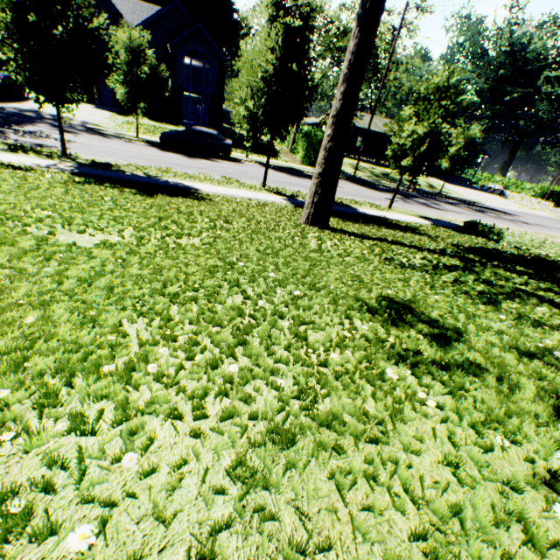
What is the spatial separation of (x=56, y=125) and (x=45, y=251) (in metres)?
21.6

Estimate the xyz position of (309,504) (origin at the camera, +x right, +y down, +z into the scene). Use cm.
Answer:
(14, 109, 136)

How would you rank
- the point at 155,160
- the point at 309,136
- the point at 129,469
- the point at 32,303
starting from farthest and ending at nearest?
1. the point at 309,136
2. the point at 155,160
3. the point at 32,303
4. the point at 129,469

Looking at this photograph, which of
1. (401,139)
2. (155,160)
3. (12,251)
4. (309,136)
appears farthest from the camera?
(309,136)

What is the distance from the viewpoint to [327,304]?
3.34 meters

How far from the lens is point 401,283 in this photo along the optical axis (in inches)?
166

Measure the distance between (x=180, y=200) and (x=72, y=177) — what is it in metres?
4.02

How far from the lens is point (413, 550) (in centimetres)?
122

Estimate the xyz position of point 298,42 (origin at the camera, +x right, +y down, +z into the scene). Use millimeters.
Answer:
(741, -9353, 11023)

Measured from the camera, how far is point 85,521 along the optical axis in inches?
45.2

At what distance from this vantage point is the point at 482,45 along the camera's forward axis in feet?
246

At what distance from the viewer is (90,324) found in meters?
2.16

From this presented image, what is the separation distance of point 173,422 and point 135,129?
2903 centimetres

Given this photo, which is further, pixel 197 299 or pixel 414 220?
pixel 414 220

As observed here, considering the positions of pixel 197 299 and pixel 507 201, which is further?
pixel 507 201

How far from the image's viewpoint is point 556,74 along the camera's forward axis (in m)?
58.8

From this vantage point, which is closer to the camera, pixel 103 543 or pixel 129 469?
pixel 103 543

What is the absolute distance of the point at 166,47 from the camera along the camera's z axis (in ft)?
102

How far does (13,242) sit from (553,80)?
98.3m

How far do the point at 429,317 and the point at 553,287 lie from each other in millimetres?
4381

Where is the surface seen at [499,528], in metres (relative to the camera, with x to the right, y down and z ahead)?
(1.09, 1.24, 1.40)

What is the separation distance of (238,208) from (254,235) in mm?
3379

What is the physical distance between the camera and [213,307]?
2691mm
